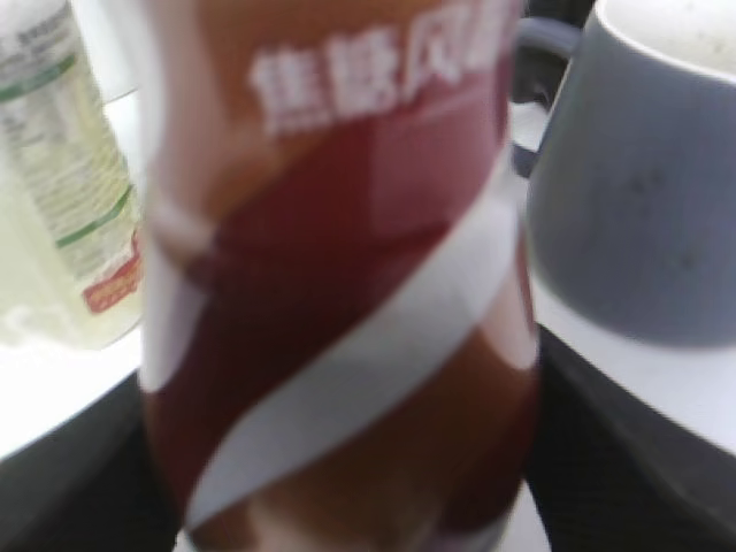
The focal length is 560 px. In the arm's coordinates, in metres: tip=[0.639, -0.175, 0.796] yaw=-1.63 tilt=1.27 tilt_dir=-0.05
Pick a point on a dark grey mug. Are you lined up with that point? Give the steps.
Dark grey mug: at (633, 200)
Spot straight below the gripper: (366, 449)
Error right in the picture ~ 0.066 m
Error up in the picture ~ 0.037 m
Picture right, in the arm's axes = (cos(yaw), sin(yaw)) = (cos(-1.63), sin(-1.63)) = (-0.059, -0.998)
Picture up, in the arm's axes = (-sin(yaw), cos(yaw)) = (0.998, -0.059)
Move = error right * picture right + error up * picture up = 0.066 * (-0.059, -0.998) + 0.037 * (0.998, -0.059) = (0.033, -0.068) m
Goal = tip + move = (0.639, -0.175) + (0.033, -0.068) = (0.672, -0.243) m
Length of the move = sqrt(0.033**2 + (-0.068)**2) = 0.076 m
Lined up (within 0.02 m)? 0.076 >= 0.02, so no
